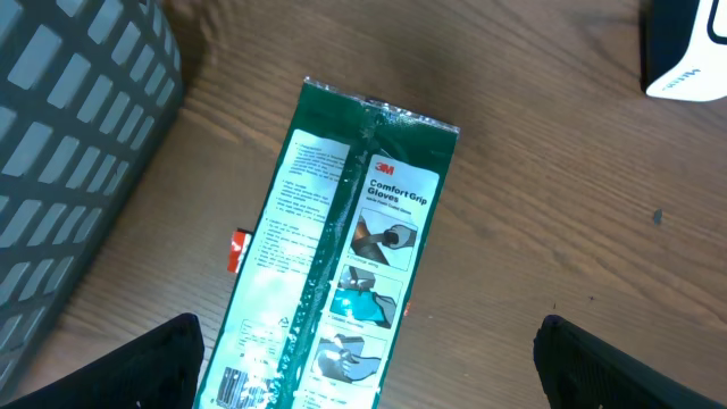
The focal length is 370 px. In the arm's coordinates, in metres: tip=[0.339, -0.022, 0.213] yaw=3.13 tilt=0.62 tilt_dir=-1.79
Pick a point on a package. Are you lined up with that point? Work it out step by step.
Package: pixel (353, 227)
Spot straight below the gripper: (327, 286)
Offset right in the image ≈ 0.019 m
Offset up in the image ≈ 0.046 m
Image right, in the arm's axes = (cos(yaw), sin(yaw)) = (cos(3.13), sin(3.13)) = (-1.000, 0.012)
Image up, in the arm's axes = (-sin(yaw), cos(yaw)) = (-0.012, -1.000)
Move = offset right · image right + offset up · image up = 0.019 · (-1.000, 0.012) + 0.046 · (-0.012, -1.000) = (-0.020, -0.046) m
New position = tip + move = (0.339, -0.022) + (-0.020, -0.046) = (0.319, -0.068) m
Distance to move = √((-0.020)² + (-0.046)²) = 0.050 m
Lined up (within 0.02 m)? 0.050 ≥ 0.02, so no
